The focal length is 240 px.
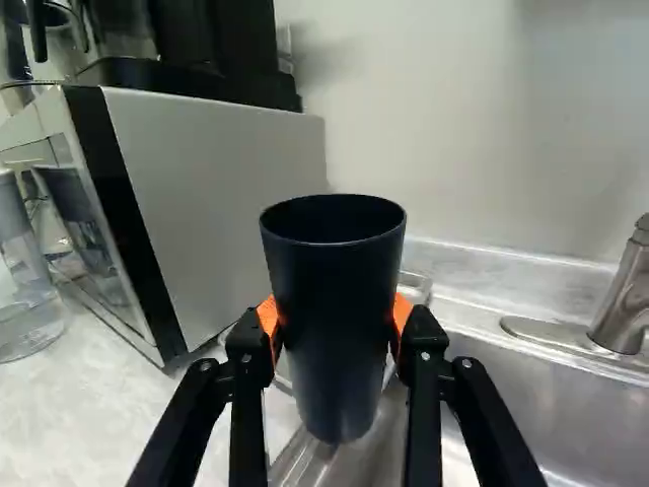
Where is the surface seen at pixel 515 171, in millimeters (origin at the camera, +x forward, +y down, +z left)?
(397, -136, -301)

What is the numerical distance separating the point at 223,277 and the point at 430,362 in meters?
0.29

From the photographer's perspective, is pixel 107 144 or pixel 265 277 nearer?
pixel 107 144

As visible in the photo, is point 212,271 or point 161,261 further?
point 212,271

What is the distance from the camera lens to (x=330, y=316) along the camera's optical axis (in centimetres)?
11.0

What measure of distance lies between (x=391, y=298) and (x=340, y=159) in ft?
1.58

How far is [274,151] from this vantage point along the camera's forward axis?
0.37 meters

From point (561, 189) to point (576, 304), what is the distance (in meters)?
0.19

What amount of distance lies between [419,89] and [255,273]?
42.5cm

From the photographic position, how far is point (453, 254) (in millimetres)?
469

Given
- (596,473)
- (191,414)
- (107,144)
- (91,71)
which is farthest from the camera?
(596,473)

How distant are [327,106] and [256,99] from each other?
0.21 m

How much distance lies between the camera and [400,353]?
13.6 cm

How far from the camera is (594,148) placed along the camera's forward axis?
13.35 inches

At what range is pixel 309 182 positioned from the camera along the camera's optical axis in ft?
1.50

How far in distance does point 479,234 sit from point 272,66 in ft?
1.51

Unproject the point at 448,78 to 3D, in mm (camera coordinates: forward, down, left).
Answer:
(398, -292, -191)

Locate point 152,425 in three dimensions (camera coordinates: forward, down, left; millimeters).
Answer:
(256, 184, 195)

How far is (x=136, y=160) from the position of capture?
0.735 ft

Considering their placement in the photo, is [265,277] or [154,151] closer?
[154,151]

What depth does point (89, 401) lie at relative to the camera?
11.12 inches

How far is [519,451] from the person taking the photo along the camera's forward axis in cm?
8.3

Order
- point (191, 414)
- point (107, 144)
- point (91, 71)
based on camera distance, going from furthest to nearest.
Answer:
point (91, 71)
point (107, 144)
point (191, 414)
